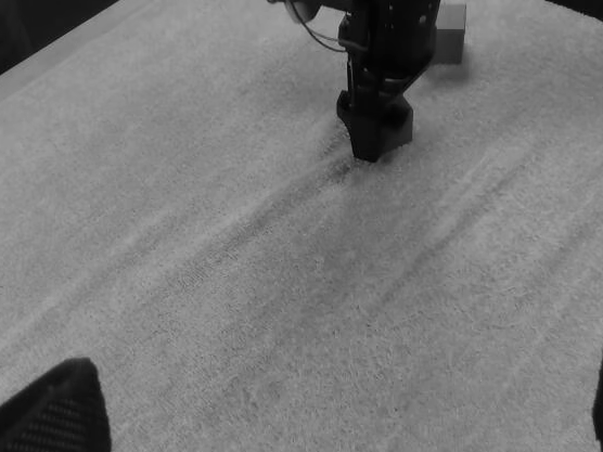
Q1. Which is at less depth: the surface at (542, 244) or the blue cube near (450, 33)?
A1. The surface at (542, 244).

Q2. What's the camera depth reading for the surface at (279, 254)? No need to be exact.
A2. 51 cm.

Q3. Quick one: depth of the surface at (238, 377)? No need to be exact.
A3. 45 cm.

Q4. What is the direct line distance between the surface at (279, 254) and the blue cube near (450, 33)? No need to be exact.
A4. 27 cm.

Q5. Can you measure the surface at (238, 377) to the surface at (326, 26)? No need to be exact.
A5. 40 cm.

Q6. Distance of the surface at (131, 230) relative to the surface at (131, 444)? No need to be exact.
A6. 18 cm.

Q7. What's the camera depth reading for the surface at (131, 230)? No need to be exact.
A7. 54 cm.

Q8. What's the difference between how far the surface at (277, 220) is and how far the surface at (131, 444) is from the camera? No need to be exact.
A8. 11 cm.

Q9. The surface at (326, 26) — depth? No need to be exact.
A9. 69 cm.

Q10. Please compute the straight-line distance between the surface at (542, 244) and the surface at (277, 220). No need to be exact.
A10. 21 cm.

